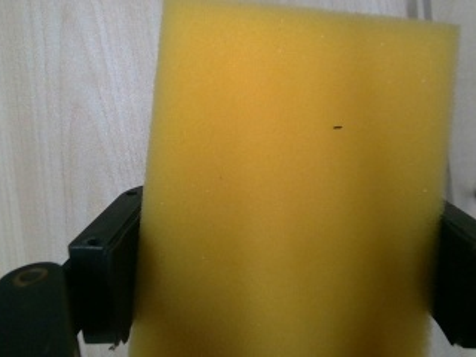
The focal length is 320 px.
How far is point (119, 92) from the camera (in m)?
0.146
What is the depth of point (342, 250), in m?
0.062
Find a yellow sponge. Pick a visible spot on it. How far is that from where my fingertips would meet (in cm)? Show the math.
Where the fingertips would meet: at (269, 197), depth: about 11.2 cm
Yellow sponge: at (293, 185), depth: about 6.2 cm
Forward = object depth - fingertip depth = 6.2 - 11.2 = -5.0 cm
Right of the fingertips: about 0.1 cm
Down from the fingertips: about -0.5 cm
Straight-line distance = sqrt(forward^2 + right^2 + down^2) = sqrt((-5.0)^2 + 0.1^2 + (-0.5)^2) = 5.0 cm
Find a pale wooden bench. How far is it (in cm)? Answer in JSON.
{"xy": [40, 112], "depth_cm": 14.7}
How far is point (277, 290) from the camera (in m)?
0.062
